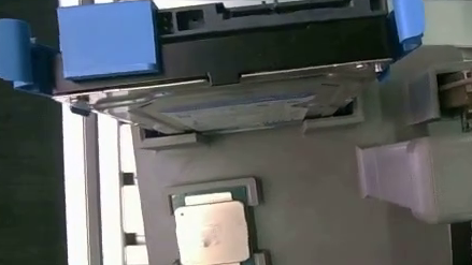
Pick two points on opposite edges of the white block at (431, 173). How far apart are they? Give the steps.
Real size ≈ 2.9 cm
Edges: (427, 136), (437, 223)
Size in the image = √((437 − 427)² + (223 − 136)²) = 88 px
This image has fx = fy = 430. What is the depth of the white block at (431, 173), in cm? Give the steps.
Distance = focal length × real size / size in the image = 430 × 2.9 / 88 = 14.2 cm
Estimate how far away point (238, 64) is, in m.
0.121
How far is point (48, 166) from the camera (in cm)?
109.6
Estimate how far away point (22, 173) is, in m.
1.095
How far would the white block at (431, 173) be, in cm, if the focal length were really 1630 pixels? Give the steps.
Distance = focal length × real size / size in the image = 1630 × 2.9 / 88 = 53.7 cm
